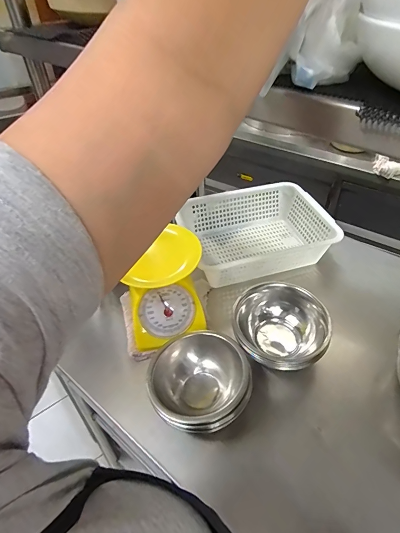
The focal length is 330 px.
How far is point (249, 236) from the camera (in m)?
0.799
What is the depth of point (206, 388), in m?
0.511
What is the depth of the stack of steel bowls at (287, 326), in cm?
61.7
